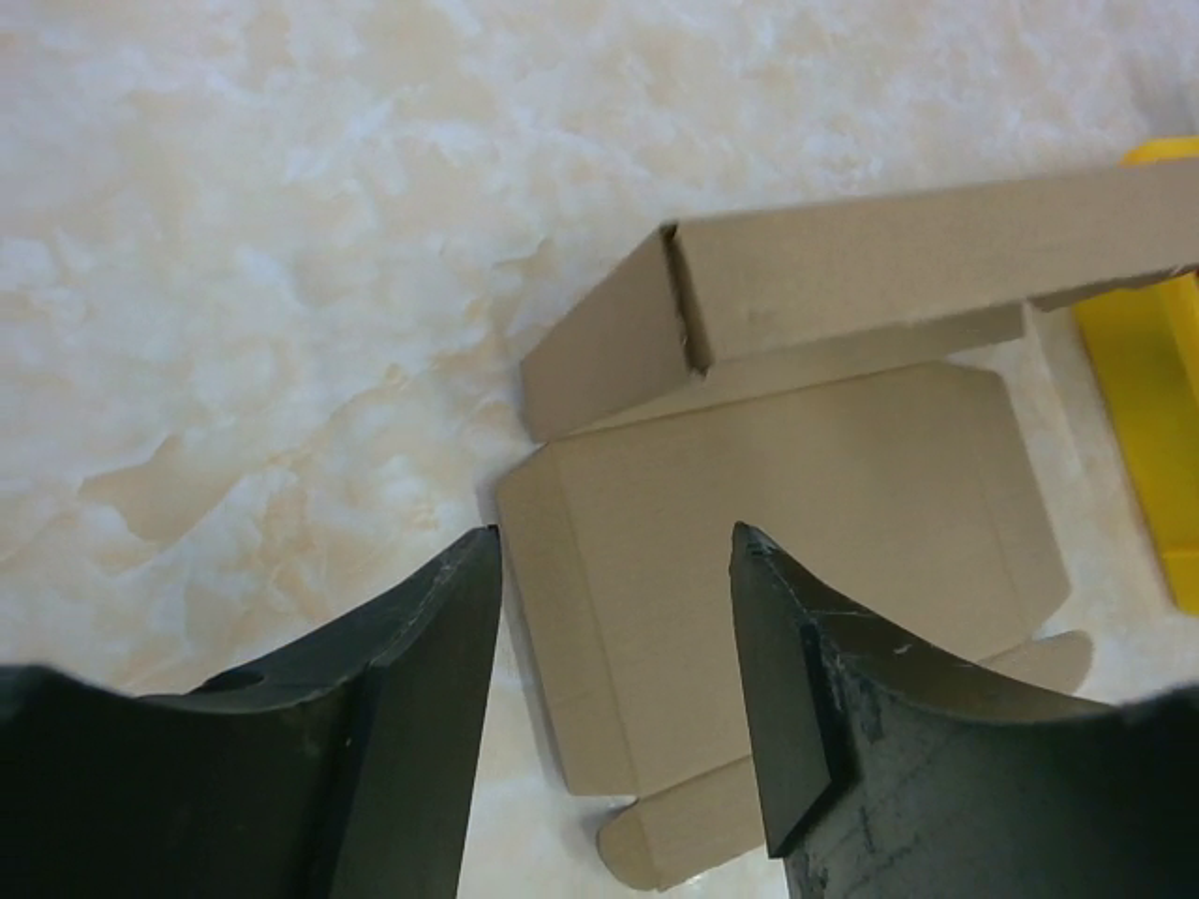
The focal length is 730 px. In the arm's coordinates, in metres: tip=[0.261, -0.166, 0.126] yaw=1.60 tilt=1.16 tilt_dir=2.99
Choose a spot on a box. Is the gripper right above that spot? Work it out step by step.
Box: at (752, 375)
Going straight down, the gripper lands at: (493, 585)
Gap right in the image ≈ 0.106 m
Gap up in the image ≈ 0.089 m
Image right, in the arm's axes = (cos(yaw), sin(yaw)) = (cos(1.60), sin(1.60)) = (-0.029, 1.000)
Image up, in the arm's axes = (-sin(yaw), cos(yaw)) = (-1.000, -0.029)
Move = gap right * image right + gap up * image up = 0.106 * (-0.029, 1.000) + 0.089 * (-1.000, -0.029) = (-0.092, 0.103) m
Target = tip + move = (0.261, -0.166) + (-0.092, 0.103) = (0.169, -0.063) m
Length of the move = sqrt((-0.092)^2 + 0.103^2) = 0.138 m
Lined up (within 0.02 m)? 0.138 >= 0.02, so no
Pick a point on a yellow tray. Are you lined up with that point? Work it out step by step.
Yellow tray: at (1138, 332)
Going straight down, the gripper lands at: (493, 585)
Gap right in the image ≈ 0.312 m
Gap up in the image ≈ 0.129 m
Image right, in the arm's axes = (cos(yaw), sin(yaw)) = (cos(1.60), sin(1.60)) = (-0.029, 1.000)
Image up, in the arm's axes = (-sin(yaw), cos(yaw)) = (-1.000, -0.029)
Move = gap right * image right + gap up * image up = 0.312 * (-0.029, 1.000) + 0.129 * (-1.000, -0.029) = (-0.138, 0.308) m
Target = tip + move = (0.261, -0.166) + (-0.138, 0.308) = (0.123, 0.142) m
Length of the move = sqrt((-0.138)^2 + 0.308^2) = 0.338 m
Lined up (within 0.02 m)? 0.338 >= 0.02, so no
